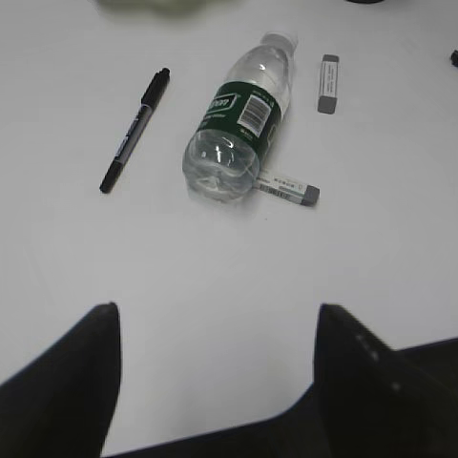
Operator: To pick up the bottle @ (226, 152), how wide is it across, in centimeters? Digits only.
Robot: 5.5
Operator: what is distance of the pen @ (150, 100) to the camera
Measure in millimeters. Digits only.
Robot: 421
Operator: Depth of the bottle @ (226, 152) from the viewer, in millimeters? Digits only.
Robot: 346
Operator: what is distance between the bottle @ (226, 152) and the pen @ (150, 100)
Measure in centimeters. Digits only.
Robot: 11.4
